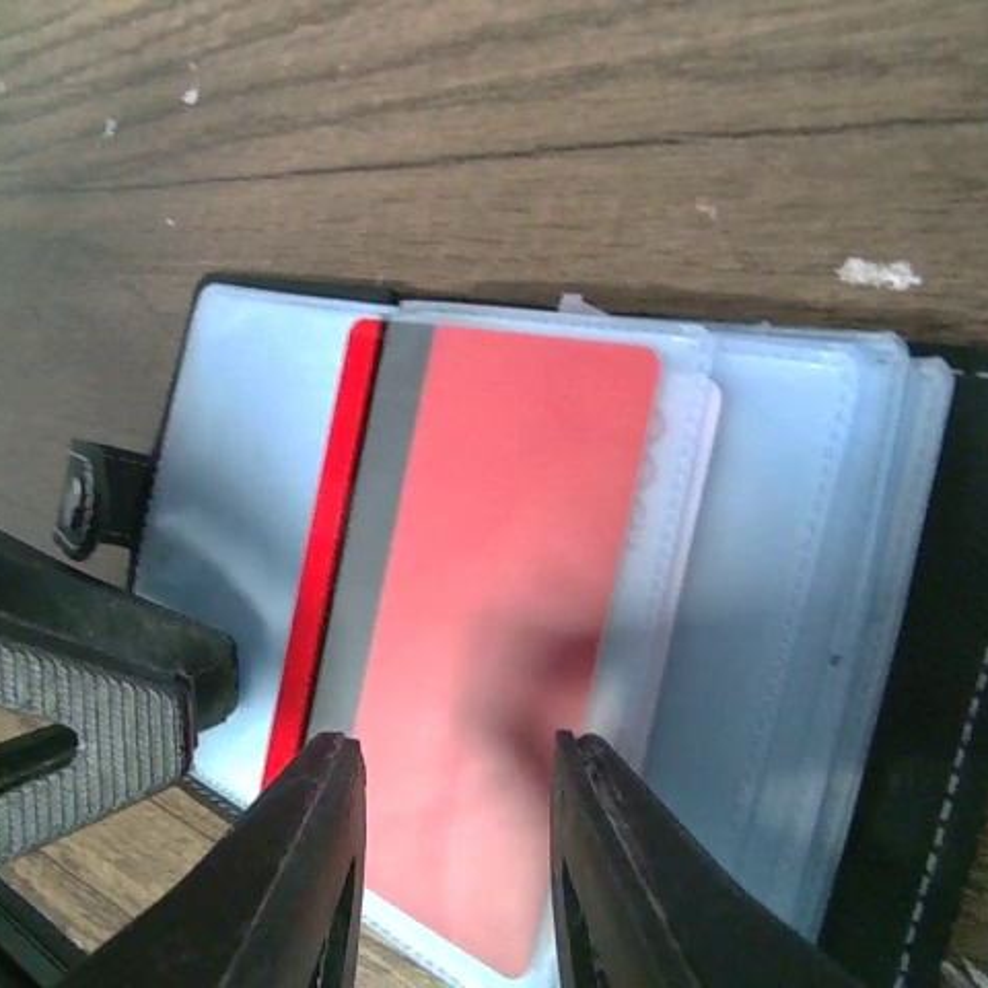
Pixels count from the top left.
(1) A card covers exactly one half of the image, left or right. Which half must it be if the part of the black bifold card holder located at (332, 412) is hidden?
(A) left (B) right
Solution: (A)
(2) The black bifold card holder located at (332, 412) lands on which side, right or left, if the image is flipped top-to-bottom?
(A) right (B) left
Solution: (B)
